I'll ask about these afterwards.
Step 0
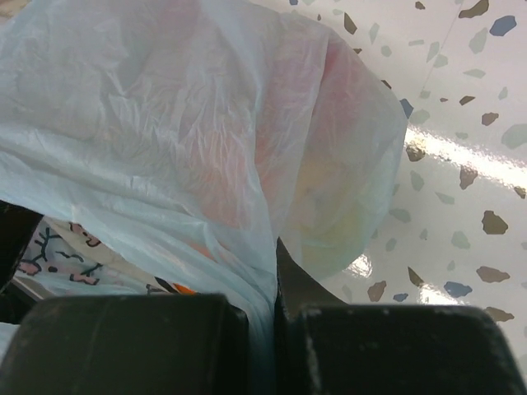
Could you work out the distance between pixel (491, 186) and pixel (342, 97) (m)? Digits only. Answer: 0.127
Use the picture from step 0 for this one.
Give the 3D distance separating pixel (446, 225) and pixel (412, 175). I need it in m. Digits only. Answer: 0.046
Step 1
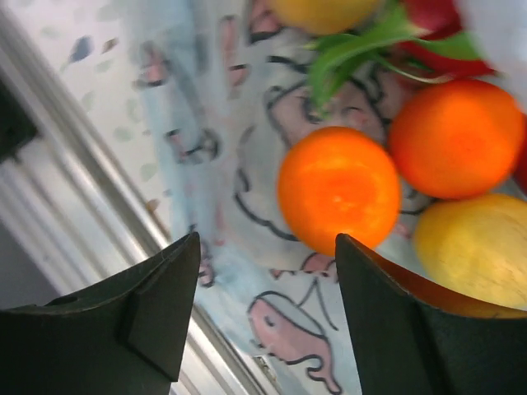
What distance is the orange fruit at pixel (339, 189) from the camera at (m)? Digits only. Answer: 0.193
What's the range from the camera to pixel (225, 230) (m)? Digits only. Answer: 0.265
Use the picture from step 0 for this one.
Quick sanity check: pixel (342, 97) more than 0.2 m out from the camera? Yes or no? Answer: yes
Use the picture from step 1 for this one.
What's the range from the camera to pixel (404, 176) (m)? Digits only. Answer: 0.218
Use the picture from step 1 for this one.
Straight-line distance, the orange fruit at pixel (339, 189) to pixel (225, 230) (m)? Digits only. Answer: 0.110
